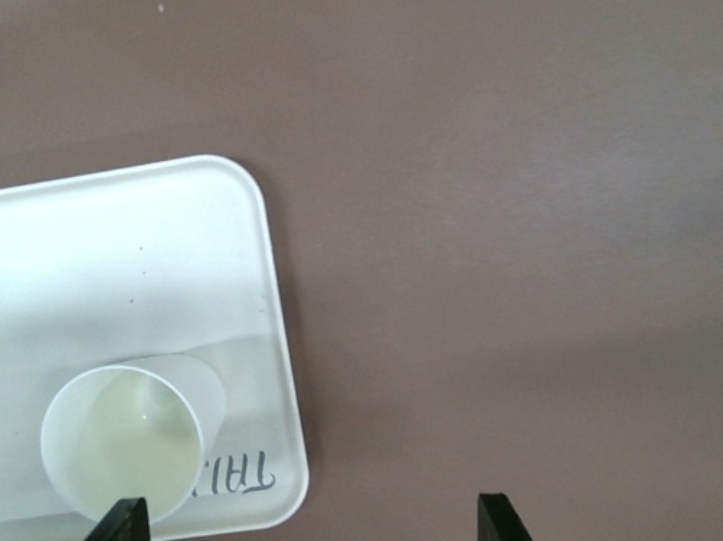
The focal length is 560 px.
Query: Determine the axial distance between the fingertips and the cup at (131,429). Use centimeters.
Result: Around 17.1 cm to go.
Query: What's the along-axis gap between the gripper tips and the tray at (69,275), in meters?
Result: It's 0.177 m.
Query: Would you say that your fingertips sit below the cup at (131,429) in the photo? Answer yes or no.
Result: Yes.
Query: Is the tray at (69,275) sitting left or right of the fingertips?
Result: Left, no doubt.
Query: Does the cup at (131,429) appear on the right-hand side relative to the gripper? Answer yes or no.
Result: No.
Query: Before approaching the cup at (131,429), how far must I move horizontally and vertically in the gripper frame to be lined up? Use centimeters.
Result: It's 12.0 cm left and 3.7 cm down.
